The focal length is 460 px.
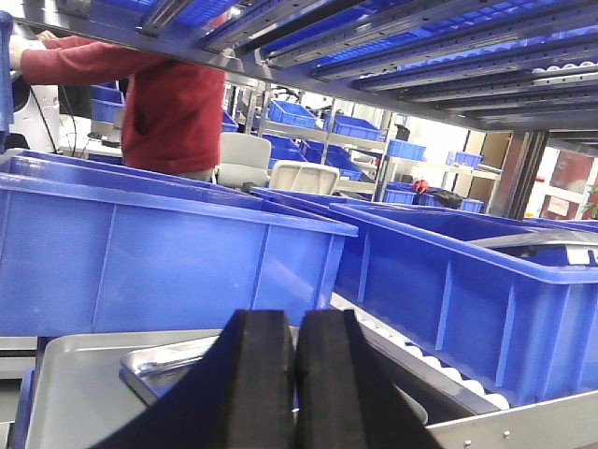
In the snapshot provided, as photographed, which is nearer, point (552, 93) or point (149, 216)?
point (149, 216)

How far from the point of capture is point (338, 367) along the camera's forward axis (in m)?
0.10

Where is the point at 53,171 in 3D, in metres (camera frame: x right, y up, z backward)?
(-0.414, 0.054, -0.821)

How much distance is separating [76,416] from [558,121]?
3.701 ft

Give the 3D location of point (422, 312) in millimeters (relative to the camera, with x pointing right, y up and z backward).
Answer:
(196, -162, -676)

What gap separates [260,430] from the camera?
0.249 feet

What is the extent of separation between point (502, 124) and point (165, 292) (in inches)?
40.51

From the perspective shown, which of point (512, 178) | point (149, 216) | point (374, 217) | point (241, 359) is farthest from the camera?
point (512, 178)

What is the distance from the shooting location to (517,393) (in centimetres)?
55.3

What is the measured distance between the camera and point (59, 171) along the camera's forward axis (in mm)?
827

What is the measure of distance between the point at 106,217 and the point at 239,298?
21.2cm

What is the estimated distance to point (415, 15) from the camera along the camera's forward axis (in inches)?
29.09

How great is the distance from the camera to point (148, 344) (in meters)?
0.54

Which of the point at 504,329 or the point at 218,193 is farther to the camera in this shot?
the point at 218,193

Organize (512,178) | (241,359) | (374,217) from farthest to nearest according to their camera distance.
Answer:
1. (512,178)
2. (374,217)
3. (241,359)

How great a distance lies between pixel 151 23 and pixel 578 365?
0.89 metres

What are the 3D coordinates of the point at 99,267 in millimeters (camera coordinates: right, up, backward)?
(-221, -76, -543)

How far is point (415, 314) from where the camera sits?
27.03 inches

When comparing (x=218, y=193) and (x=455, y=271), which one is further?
(x=218, y=193)

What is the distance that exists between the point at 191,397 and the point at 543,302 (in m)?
0.56

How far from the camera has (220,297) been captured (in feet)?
2.05

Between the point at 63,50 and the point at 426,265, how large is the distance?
120.4 centimetres

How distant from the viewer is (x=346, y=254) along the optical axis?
0.81 meters
